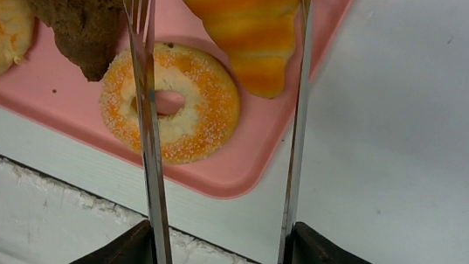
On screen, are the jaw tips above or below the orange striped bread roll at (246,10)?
The jaw tips appear below the orange striped bread roll at (246,10) in the photo.
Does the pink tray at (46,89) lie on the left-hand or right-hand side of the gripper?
Left, judging by the image.
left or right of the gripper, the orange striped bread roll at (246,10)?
I'm going with right.
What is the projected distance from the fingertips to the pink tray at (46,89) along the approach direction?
5.8 inches ahead.
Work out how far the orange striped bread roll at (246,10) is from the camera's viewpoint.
Close to 7.2 inches.
